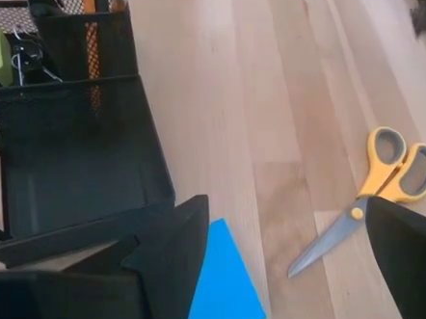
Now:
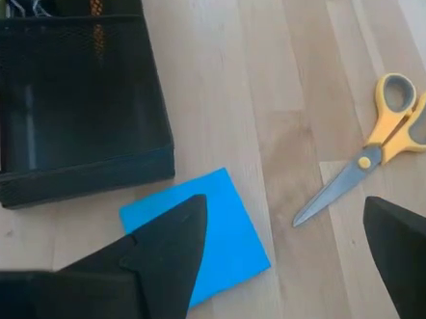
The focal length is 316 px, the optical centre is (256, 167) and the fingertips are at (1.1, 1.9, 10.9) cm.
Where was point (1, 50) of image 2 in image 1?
[2, 115]
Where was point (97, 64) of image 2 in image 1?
[94, 123]
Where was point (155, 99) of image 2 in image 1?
[154, 154]
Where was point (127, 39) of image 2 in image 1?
[123, 98]
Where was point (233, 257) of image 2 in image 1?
[229, 309]
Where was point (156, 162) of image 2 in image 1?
[156, 216]
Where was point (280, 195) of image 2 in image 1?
[276, 245]
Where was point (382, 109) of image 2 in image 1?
[373, 161]
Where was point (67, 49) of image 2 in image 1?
[65, 111]
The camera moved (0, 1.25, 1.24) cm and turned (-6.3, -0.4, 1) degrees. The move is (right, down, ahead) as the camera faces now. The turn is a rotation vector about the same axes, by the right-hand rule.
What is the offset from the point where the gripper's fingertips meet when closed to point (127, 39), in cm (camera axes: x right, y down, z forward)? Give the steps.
Match in image 1: (123, 98)
Lens distortion: small
With the camera's turn undone = (123, 98) rotated by (6.3, 0.4, -1) degrees = (120, 63)
Parallax in y = 63 − 39 = 24 px
Pixels from centre = 63 − 167 = -104 px
Depth = (focal length × move down − pixels from centre × move ahead) / parallax = (316 × 1.25 − (-104) × 1.24) / 24 = (395 − (-128.96)) / 24 = 523.96 / 24 = 21.8 cm
Right of the camera = (x − centre x) × depth / focal length = (127 − 256) × 21.8 / 316 = -8.9 cm
Down from the camera = (y − centre y) × depth / focal length = (39 − 167) × 21.8 / 316 = -8.8 cm
From the fingertips = (right, down, depth) − fingertips = (-8.9, -8.8, 21.8) − (1.1, 1.9, 10.9) = (-10.0, -10.7, 10.9) cm
Between the fingers? no
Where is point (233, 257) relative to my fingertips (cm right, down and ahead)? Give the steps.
Match in image 1: (229, 309)
Lens distortion: small, but there's too little parallax to triangulate reliably
Depth ≈ 19.9 cm
Right of the camera = (x − centre x) × depth / focal length = (233 − 256) × 19.9 / 316 = -1.4 cm
Down from the camera = (y − centre y) × depth / focal length = (257 − 167) × 19.9 / 316 = 5.7 cm
From the fingertips = (right, down, depth) − fingertips = (-1.4, 5.7, 19.9) − (1.1, 1.9, 10.9) = (-2.5, 3.8, 9.0) cm
Between the fingers? no
